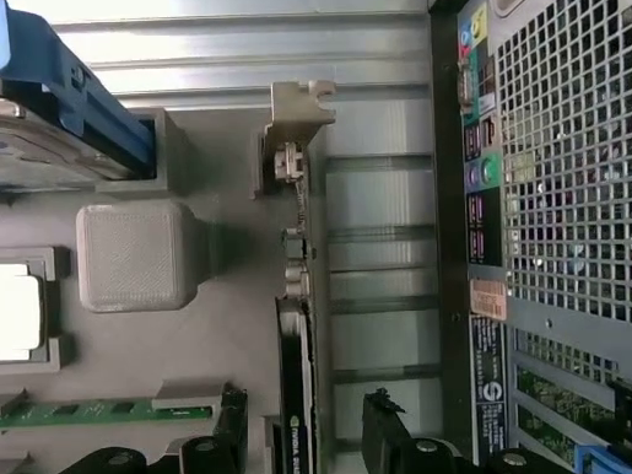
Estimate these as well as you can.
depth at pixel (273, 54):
27.0 centimetres
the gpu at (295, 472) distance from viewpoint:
18.9 centimetres
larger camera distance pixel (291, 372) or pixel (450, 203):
Pixel (450, 203)
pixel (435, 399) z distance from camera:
27.4 centimetres
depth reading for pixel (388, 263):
27.5 centimetres
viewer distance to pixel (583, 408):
17.5 centimetres
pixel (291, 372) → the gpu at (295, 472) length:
4.1 centimetres
